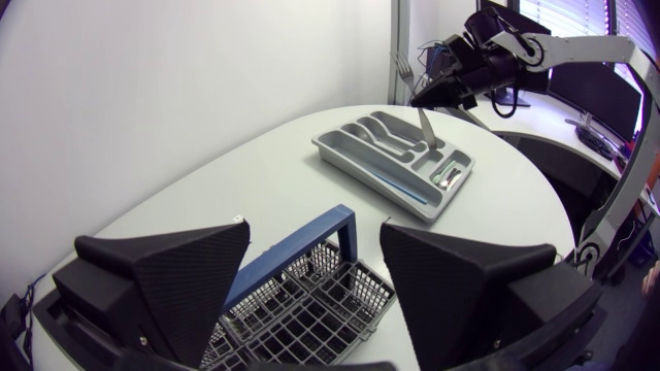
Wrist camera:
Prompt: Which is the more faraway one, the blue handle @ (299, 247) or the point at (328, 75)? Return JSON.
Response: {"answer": "point at (328, 75)"}

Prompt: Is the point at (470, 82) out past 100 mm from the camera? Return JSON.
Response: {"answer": true}

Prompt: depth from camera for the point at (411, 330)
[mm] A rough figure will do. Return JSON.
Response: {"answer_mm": 67}

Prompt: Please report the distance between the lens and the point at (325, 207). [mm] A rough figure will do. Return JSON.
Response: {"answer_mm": 482}

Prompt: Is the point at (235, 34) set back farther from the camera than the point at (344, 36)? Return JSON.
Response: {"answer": false}

